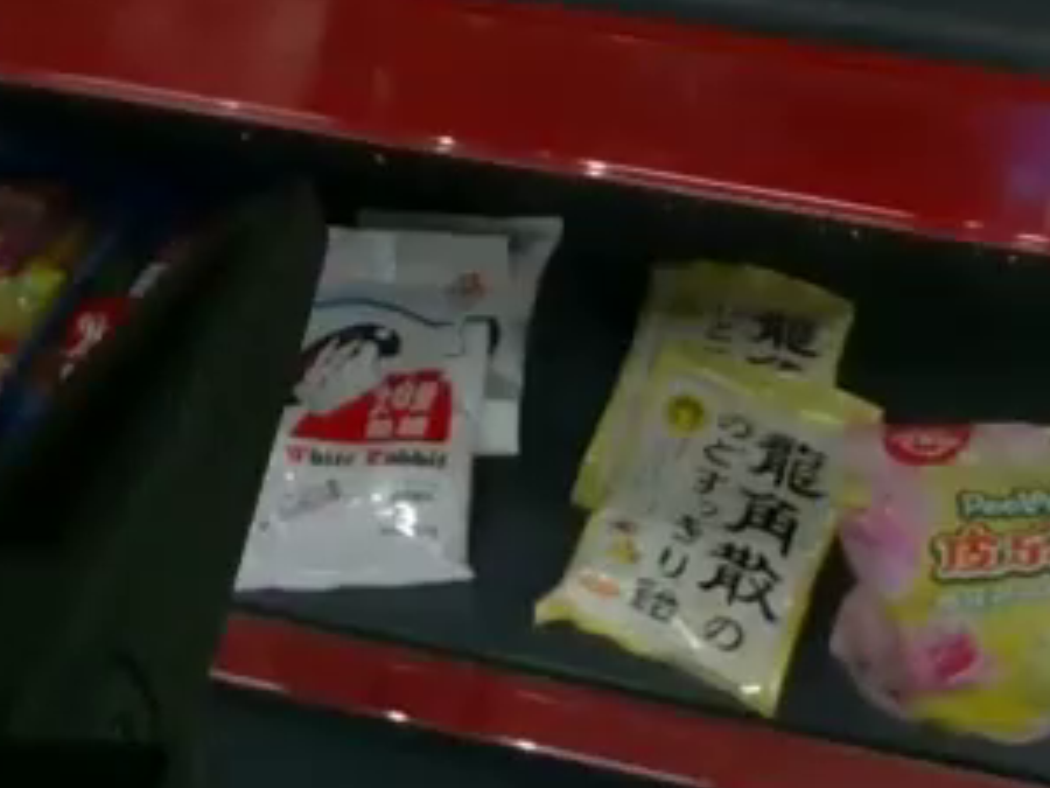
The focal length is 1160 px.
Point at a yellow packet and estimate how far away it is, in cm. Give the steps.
Position in the image: (701, 548)
Edge pixels: (623, 480), (820, 560)
Apparent size = sqrt((820 - 623)**2 + (560 - 480)**2) = 213 px
Physical size ~ 11.7 cm
Depth = focal length * physical size / apparent size = 1160 * 11.7 / 213 = 63.7 cm
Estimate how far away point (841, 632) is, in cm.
58.9
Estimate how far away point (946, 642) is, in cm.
53.3
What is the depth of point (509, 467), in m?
0.678
